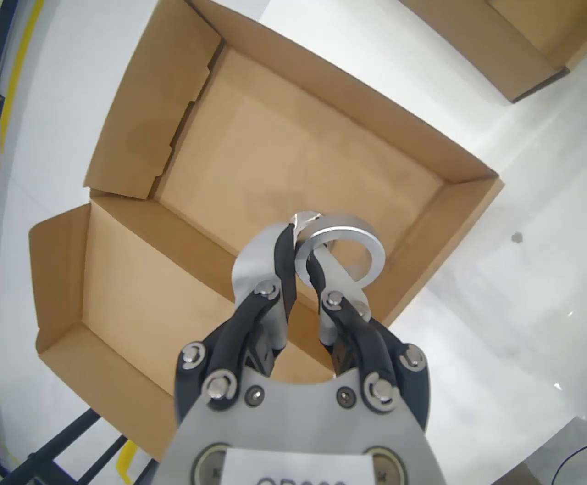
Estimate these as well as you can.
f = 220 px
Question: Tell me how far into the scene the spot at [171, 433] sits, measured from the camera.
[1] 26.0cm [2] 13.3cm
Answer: [1]

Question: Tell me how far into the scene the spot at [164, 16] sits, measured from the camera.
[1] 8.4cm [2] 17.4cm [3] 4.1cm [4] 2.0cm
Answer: [2]

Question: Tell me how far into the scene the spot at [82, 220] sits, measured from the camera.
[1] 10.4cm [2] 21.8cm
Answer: [2]

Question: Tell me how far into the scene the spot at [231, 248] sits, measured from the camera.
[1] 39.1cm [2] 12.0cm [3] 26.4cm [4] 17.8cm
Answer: [3]

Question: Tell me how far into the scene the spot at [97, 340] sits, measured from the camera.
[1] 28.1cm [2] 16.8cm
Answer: [1]

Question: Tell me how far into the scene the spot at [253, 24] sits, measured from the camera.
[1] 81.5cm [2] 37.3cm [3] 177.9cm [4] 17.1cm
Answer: [4]

